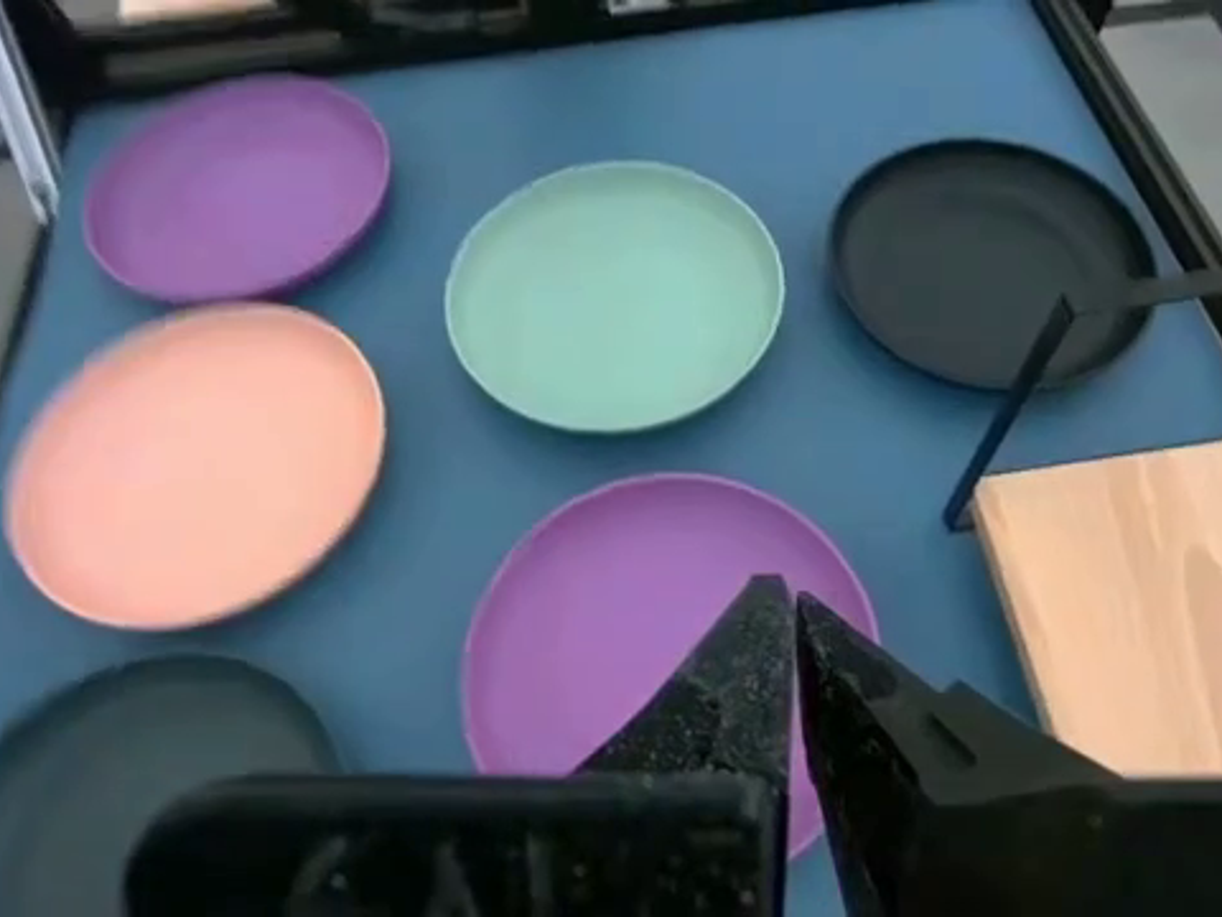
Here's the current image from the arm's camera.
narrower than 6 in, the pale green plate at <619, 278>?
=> no
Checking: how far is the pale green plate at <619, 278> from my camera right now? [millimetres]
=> I'd estimate 507 mm.
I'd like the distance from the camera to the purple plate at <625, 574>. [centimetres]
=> Somewhere near 42.2 cm.
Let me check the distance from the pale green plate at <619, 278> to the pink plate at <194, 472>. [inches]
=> 10.4 in or so.
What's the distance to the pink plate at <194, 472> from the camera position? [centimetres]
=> It's 45.0 cm away.
